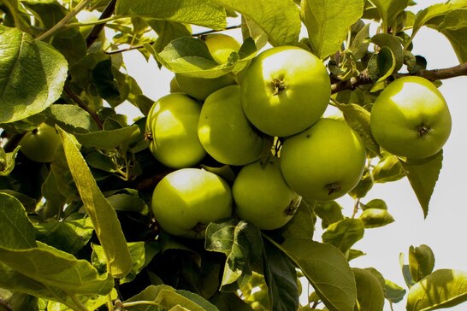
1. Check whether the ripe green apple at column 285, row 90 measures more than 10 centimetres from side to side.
No
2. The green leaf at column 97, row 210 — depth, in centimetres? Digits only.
65.6
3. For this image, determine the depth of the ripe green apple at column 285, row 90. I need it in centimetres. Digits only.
74.7
